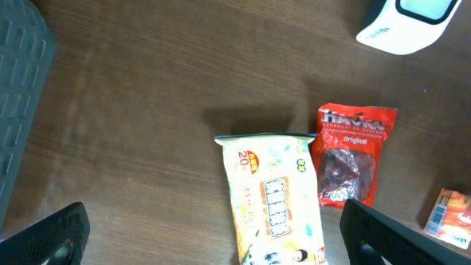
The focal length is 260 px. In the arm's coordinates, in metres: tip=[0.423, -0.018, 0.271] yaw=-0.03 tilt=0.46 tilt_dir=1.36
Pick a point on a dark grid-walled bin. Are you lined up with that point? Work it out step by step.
Dark grid-walled bin: pixel (7, 41)
Where the gripper would land: (198, 146)
Gap right in the image: about -0.180 m
Gap up in the image: about 0.108 m
Image right, in the arm's axes = (cos(yaw), sin(yaw)) = (cos(-0.03), sin(-0.03)) = (1.000, -0.030)
Image up, in the arm's axes = (-sin(yaw), cos(yaw)) = (0.030, 1.000)
Move = gap right * image right + gap up * image up = -0.180 * (1.000, -0.030) + 0.108 * (0.030, 1.000) = (-0.177, 0.113) m
Target = tip + move = (0.423, -0.018) + (-0.177, 0.113) = (0.246, 0.095) m
Distance to move = sqrt((-0.177)^2 + 0.113^2) = 0.210 m
Lined up (within 0.02 m)? 0.210 >= 0.02, so no
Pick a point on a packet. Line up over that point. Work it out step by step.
Packet: pixel (266, 158)
Where the gripper would land: (198, 146)
Gap right in the image: about 0.089 m
Gap up in the image: about -0.011 m
Image right, in the arm's axes = (cos(yaw), sin(yaw)) = (cos(-0.03), sin(-0.03)) = (1.000, -0.030)
Image up, in the arm's axes = (-sin(yaw), cos(yaw)) = (0.030, 1.000)
Move = gap right * image right + gap up * image up = 0.089 * (1.000, -0.030) + (-0.011) * (0.030, 1.000) = (0.089, -0.014) m
Target = tip + move = (0.423, -0.018) + (0.089, -0.014) = (0.512, -0.032) m
Distance to move = sqrt(0.089^2 + (-0.014)^2) = 0.090 m
Lined up before the move (within 0.02 m)? 0.090 >= 0.02, so no
